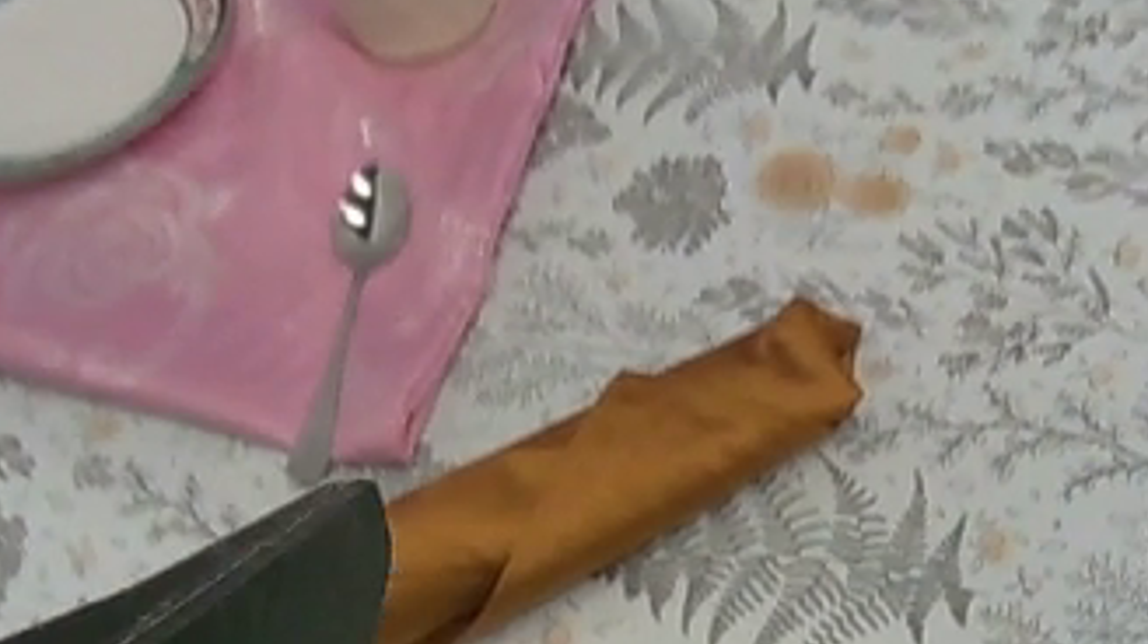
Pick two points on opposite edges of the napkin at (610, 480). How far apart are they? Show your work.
Actual span: about 6.1 cm
Opposite edges: (575, 416), (646, 545)
Apparent span = sqrt((646 - 575)^2 + (545 - 416)^2) = 147 px
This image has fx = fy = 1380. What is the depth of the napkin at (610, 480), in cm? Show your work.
Distance from the camera = focal length * actual span / apparent span = 1380 * 6.1 / 147 = 57.3 cm
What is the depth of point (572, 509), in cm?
53.9
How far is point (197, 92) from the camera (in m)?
0.726
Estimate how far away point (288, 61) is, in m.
0.728
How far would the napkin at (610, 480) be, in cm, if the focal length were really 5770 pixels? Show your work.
Distance from the camera = focal length * actual span / apparent span = 5770 * 6.1 / 147 = 239.4 cm
